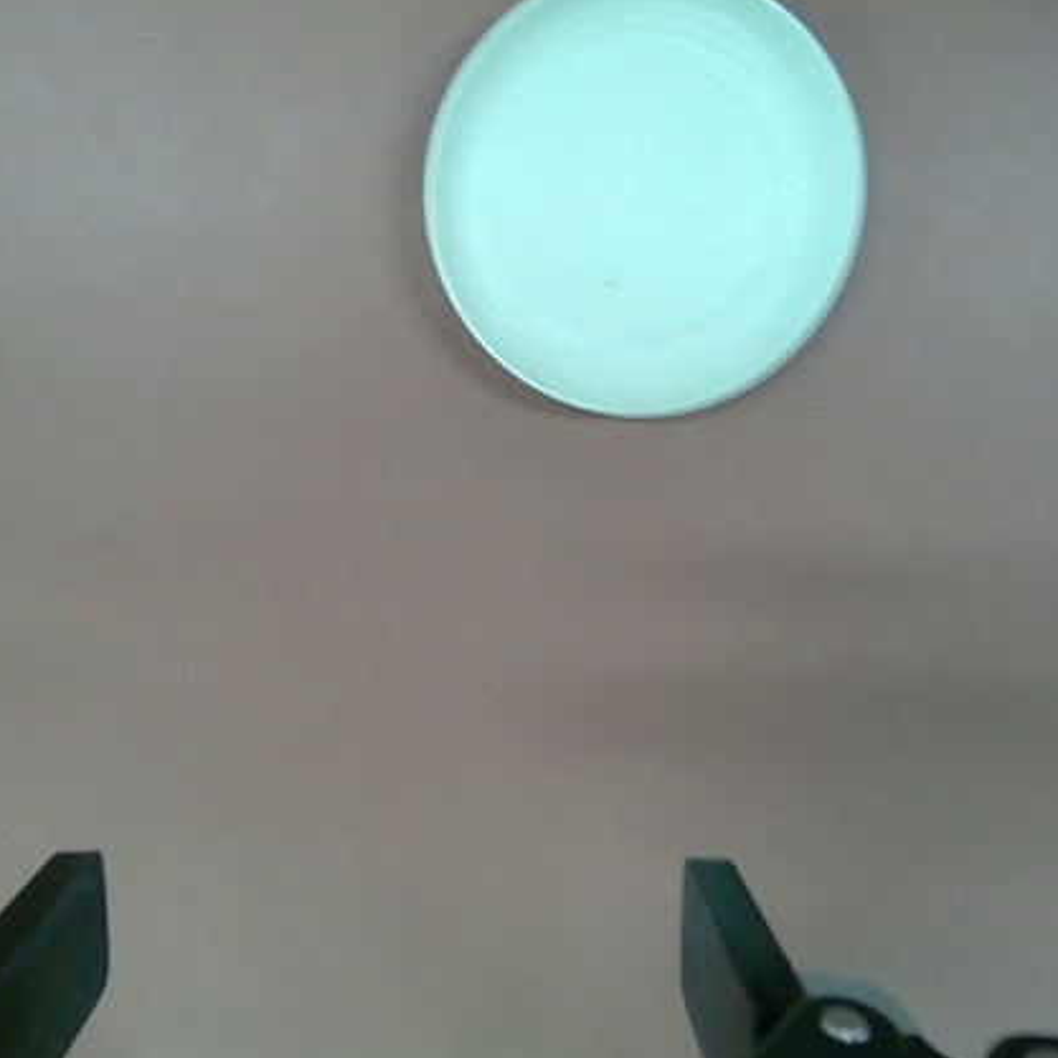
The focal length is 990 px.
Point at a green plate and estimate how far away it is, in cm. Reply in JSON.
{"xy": [645, 183], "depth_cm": 52.4}
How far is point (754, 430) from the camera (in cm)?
55.1
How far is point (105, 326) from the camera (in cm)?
55.0
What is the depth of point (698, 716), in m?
0.587
